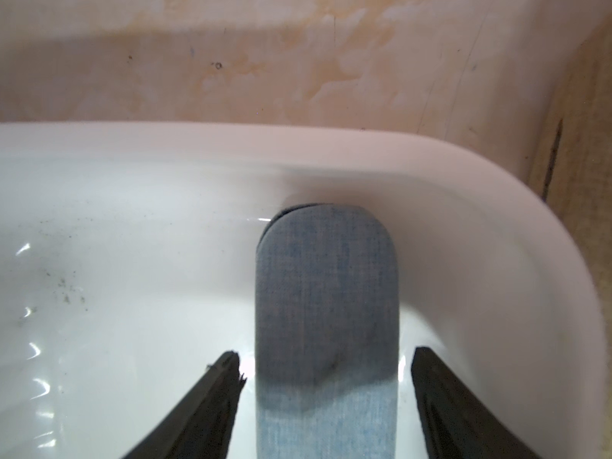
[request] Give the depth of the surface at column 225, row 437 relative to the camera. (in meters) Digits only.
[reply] 0.09
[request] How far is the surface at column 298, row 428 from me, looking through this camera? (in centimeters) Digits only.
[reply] 10
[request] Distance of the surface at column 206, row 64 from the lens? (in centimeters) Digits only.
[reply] 13
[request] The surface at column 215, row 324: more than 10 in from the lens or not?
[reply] No
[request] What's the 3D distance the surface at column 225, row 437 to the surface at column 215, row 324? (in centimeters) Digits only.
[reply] 6
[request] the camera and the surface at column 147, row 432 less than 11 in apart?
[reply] Yes
